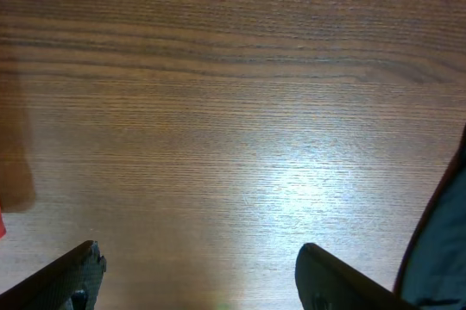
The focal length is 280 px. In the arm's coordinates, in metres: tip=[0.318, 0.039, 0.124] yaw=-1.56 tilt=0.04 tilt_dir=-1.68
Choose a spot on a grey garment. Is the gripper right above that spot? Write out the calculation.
Grey garment: at (439, 280)
Where the gripper would land: (192, 126)
Error right in the image ≈ 0.257 m
Error up in the image ≈ -0.171 m
Image right, in the arm's axes = (cos(yaw), sin(yaw)) = (cos(-1.56), sin(-1.56)) = (0.011, -1.000)
Image up, in the arm's axes = (-sin(yaw), cos(yaw)) = (1.000, 0.011)
Move = error right × image right + error up × image up = 0.257 × (0.011, -1.000) + (-0.171) × (1.000, 0.011) = (-0.168, -0.259) m
Target = tip + move = (0.318, 0.039) + (-0.168, -0.259) = (0.150, -0.220) m
Distance to move = √((-0.168)² + (-0.259)²) = 0.309 m
Lined up (within 0.02 m)? 0.309 ≥ 0.02, so no
